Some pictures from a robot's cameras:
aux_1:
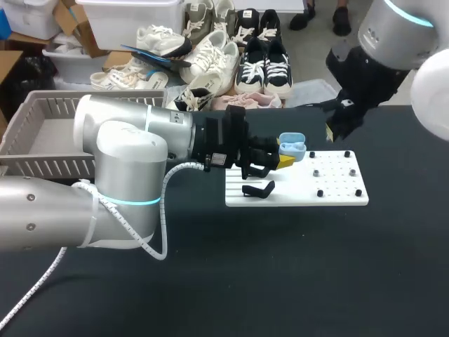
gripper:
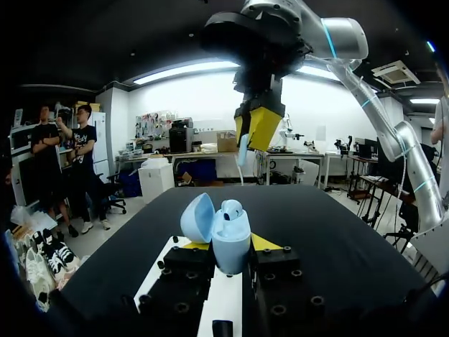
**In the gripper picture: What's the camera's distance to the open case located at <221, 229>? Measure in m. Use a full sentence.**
The open case located at <221, 229> appears at a camera distance of 0.09 meters.

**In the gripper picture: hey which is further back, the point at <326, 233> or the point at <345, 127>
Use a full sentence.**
Of the point at <326, 233> and the point at <345, 127>, the more distant from the viewpoint is the point at <345, 127>.

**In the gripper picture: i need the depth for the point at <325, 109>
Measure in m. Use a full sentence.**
The z-distance from the camera to the point at <325, 109> is 2.67 meters.

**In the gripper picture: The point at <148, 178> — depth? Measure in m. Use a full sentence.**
The point at <148, 178> lies at roughly 2.08 meters from the camera.

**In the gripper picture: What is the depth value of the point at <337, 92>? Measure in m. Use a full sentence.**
The photo places the point at <337, 92> at a depth of 2.56 meters.

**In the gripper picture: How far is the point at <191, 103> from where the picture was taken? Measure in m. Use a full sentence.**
The point at <191, 103> sits 3.01 meters from the camera.

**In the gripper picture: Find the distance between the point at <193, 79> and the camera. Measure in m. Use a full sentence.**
The camera is separated from the point at <193, 79> by 2.93 meters.

